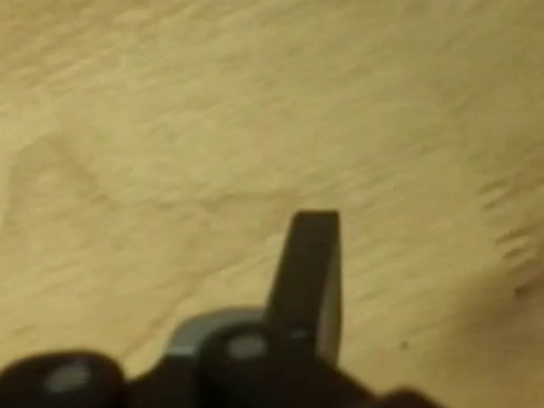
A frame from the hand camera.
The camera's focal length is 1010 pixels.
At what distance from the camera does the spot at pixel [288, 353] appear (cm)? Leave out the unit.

11.6

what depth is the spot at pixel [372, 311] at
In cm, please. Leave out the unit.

19.2

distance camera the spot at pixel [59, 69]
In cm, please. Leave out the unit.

22.2

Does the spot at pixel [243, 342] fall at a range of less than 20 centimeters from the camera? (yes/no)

Yes

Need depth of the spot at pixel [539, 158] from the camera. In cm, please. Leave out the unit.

18.0

